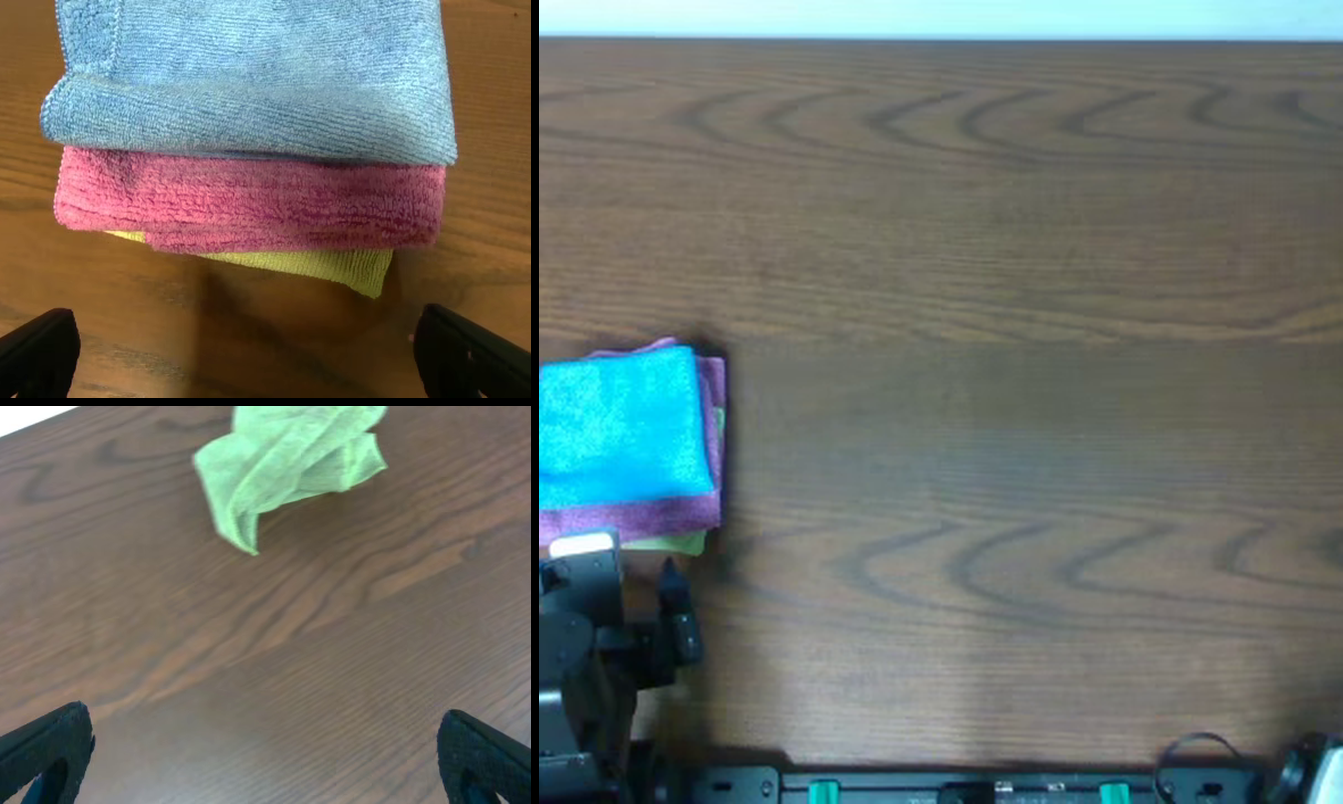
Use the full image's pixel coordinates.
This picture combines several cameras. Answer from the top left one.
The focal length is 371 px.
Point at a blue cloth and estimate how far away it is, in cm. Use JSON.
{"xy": [260, 68], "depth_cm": 14.3}
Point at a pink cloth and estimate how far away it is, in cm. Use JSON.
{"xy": [248, 204], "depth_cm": 14.3}
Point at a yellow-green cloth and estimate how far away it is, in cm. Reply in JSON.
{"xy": [327, 267], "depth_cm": 16.6}
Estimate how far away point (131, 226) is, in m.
0.148
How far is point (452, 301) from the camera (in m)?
0.172
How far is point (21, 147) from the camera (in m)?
0.228
